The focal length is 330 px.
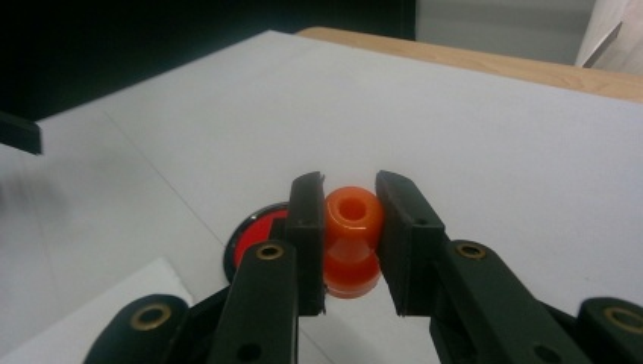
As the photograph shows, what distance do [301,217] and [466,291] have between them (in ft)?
0.124

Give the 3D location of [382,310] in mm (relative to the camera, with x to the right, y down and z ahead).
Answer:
(30, 63, 161)

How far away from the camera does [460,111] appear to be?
28.5 centimetres

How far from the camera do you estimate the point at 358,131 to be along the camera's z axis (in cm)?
28.6

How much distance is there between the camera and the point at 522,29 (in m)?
1.305

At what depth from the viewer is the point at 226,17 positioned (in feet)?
1.940

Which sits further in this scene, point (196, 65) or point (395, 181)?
point (196, 65)

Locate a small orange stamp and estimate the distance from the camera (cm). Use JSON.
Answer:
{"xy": [349, 237], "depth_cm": 9.2}

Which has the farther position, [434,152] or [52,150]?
[52,150]

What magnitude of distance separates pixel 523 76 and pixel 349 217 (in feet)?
1.146

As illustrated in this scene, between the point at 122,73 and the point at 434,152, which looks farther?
the point at 122,73

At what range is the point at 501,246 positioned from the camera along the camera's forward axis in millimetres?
177

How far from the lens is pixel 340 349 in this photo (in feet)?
0.490

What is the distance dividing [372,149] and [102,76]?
42.5cm

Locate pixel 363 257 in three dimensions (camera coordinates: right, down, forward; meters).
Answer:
(0.012, 0.022, 0.096)

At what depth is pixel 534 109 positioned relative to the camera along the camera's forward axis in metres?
0.270

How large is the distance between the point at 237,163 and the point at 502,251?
0.204 m

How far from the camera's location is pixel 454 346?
0.065 meters
